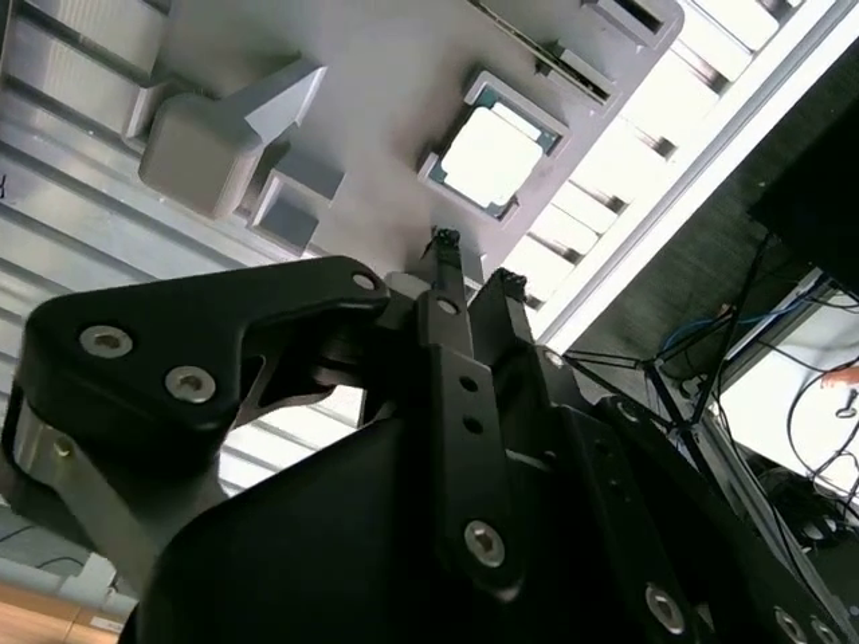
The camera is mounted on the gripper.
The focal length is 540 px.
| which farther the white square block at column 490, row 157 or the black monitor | The black monitor |
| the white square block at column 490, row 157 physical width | 0.043 m |
